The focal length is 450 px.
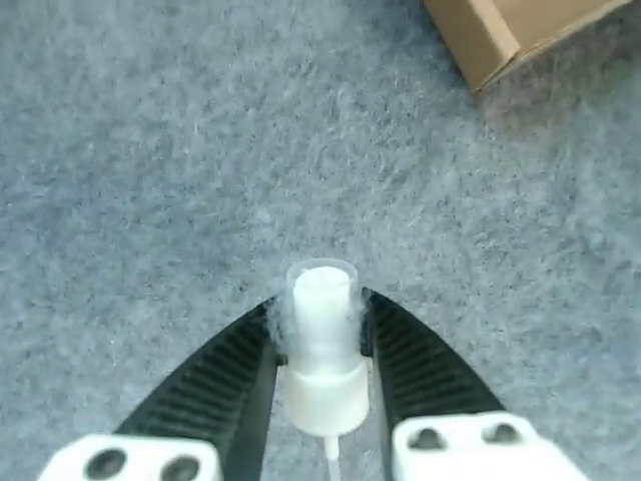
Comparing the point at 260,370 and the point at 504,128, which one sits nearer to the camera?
the point at 260,370

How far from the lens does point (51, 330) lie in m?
0.203

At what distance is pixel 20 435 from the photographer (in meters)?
0.211

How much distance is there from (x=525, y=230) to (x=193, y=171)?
136mm

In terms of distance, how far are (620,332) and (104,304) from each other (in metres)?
0.214

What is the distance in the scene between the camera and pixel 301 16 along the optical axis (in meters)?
0.176

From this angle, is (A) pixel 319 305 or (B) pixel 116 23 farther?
(B) pixel 116 23

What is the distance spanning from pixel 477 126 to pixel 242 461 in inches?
5.70

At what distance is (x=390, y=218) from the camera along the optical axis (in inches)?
7.18

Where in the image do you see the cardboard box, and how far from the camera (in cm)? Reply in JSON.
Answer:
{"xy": [501, 34], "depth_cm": 13.1}

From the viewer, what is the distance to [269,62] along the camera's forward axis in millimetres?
179

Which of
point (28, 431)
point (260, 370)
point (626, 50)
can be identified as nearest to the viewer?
point (260, 370)

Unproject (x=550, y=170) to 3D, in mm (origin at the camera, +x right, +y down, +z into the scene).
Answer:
(89, -27, 175)

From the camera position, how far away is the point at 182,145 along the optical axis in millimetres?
187

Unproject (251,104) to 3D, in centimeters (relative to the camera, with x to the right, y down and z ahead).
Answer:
(-2.7, -5.4, 18.2)

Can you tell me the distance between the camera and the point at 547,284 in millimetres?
180

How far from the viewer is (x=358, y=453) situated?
7.70 inches

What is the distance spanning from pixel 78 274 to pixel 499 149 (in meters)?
0.183
